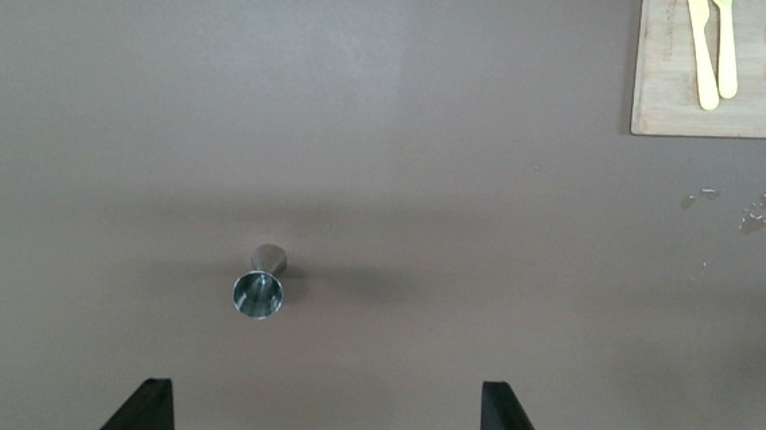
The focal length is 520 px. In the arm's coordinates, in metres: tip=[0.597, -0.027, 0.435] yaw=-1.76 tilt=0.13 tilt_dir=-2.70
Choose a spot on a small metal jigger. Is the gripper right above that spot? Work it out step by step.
Small metal jigger: pixel (258, 293)
Where the gripper would land: (324, 173)
Gap right in the picture: about -0.069 m
Gap up in the picture: about -0.103 m
Picture right, in the arm's axes = (cos(yaw), sin(yaw)) = (cos(-1.76), sin(-1.76)) = (-0.188, -0.982)
Picture up, in the arm's axes = (-sin(yaw), cos(yaw)) = (0.982, -0.188)
Move = gap right * picture right + gap up * picture up = -0.069 * (-0.188, -0.982) + (-0.103) * (0.982, -0.188) = (-0.088, 0.087) m
Goal = tip + move = (0.597, -0.027) + (-0.088, 0.087) = (0.509, 0.060) m
Distance to move = sqrt((-0.088)^2 + 0.087^2) = 0.124 m
Lined up (within 0.02 m)? 0.124 >= 0.02, so no
